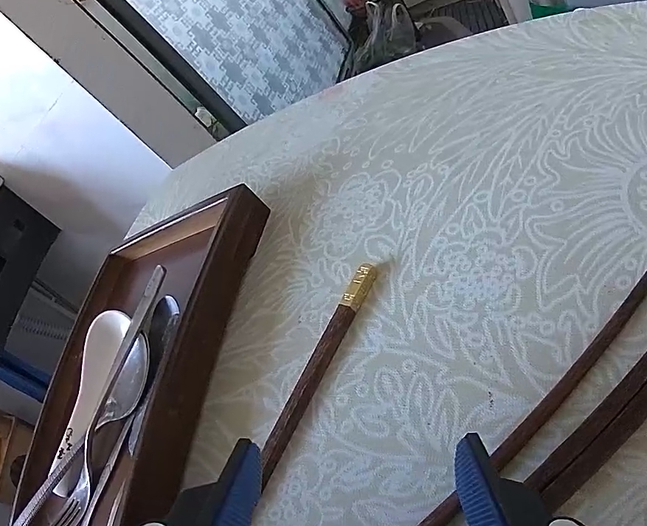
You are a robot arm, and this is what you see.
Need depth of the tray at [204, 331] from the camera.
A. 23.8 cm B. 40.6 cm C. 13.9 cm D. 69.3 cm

A.

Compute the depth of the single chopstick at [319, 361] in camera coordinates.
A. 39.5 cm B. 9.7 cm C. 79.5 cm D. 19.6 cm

D.

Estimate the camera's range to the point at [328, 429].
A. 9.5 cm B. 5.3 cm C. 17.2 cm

C.

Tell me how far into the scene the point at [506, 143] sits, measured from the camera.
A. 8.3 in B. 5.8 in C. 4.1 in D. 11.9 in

A.

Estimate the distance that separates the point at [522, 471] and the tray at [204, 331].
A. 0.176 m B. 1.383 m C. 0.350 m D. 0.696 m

A.

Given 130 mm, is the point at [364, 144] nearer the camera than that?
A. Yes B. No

B.

